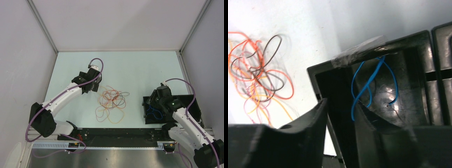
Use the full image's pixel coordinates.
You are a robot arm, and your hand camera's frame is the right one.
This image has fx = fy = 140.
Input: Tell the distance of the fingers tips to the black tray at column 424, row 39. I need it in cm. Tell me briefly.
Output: 9.4 cm in a straight line.
